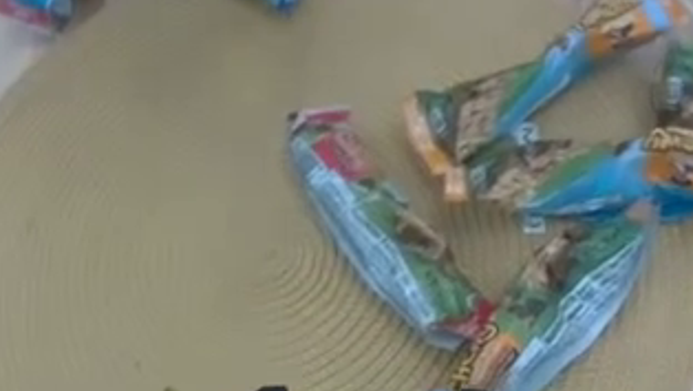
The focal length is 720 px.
object width the wrapper @ (398, 255) (millimeters): 33
